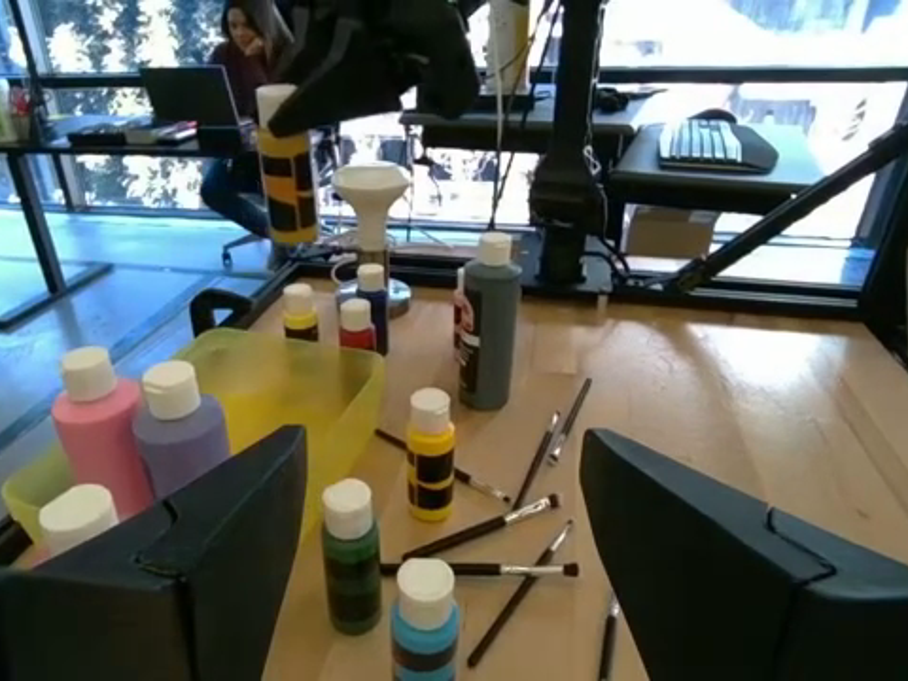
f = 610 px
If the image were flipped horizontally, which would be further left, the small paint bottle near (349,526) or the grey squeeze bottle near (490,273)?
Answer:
the grey squeeze bottle
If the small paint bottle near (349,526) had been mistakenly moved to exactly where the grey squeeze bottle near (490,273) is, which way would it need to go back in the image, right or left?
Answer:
left
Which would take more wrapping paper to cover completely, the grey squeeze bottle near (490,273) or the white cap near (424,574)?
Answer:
the grey squeeze bottle
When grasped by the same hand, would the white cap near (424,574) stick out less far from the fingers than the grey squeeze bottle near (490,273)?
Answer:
yes
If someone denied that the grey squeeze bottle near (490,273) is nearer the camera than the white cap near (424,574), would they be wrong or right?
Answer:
right
